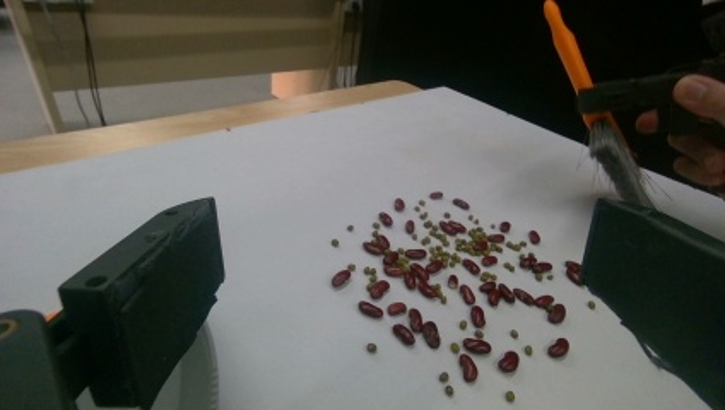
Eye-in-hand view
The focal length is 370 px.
For the beans at (453, 281) and the brush at (568, 52), which is farther from the camera?
[1] the brush
[2] the beans
-> 1
Q: distance between pixel (366, 209) and the brush at (568, 52)?
[1] 232 mm
[2] 118 mm
[3] 457 mm
[4] 60 mm
-> 1
Pixel (50, 35) or pixel (366, 209), farther from camera?
[1] pixel (366, 209)
[2] pixel (50, 35)
-> 2
Distance between pixel (553, 77) and the beans at (453, 281) please
[1] 767 mm
[2] 1370 mm
-> 1
Pixel (105, 115) — depth?
[1] 628 mm
[2] 1289 mm
-> 2
How big is the depth gap between pixel (161, 98) and pixel (553, 77)?
[1] 567 mm
[2] 260 mm
-> 1
Please estimate how far pixel (583, 332) lies from pixel (356, 28).
[1] 1709 mm
[2] 413 mm
[3] 840 mm
-> 1
